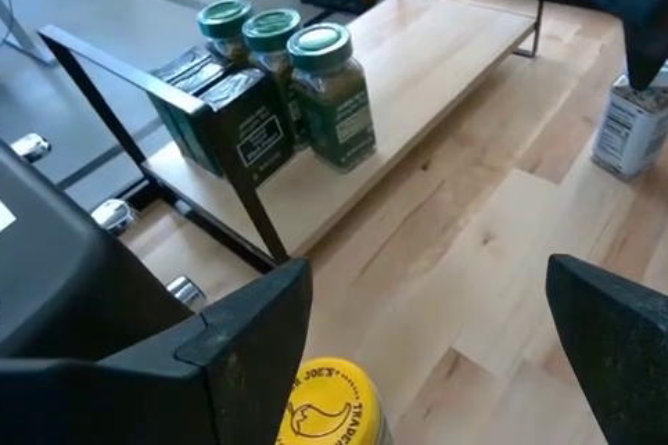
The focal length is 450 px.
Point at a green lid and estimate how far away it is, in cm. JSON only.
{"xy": [319, 45], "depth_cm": 30.6}
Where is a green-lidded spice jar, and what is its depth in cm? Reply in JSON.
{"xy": [329, 79], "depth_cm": 31.6}
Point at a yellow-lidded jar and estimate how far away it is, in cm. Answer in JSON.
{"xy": [334, 416], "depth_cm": 18.5}
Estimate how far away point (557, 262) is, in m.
0.101
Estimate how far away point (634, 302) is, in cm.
7.7
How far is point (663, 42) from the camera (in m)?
0.277
